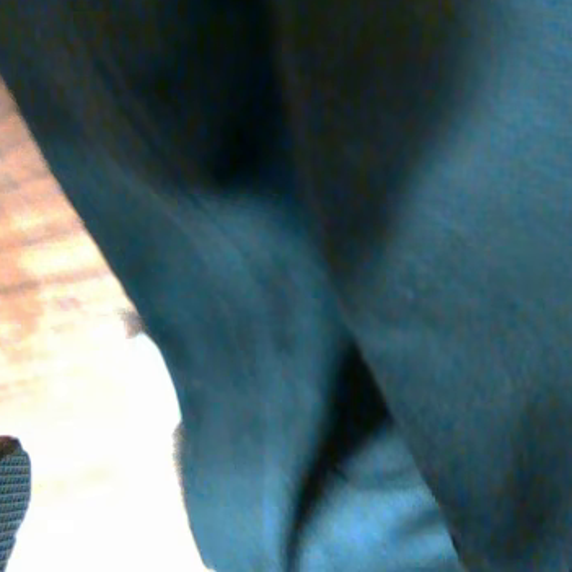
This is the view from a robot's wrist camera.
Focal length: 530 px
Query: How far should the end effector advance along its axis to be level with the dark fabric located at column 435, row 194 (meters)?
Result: 0.022 meters
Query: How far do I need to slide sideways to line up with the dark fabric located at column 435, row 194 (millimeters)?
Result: Right 28 millimeters
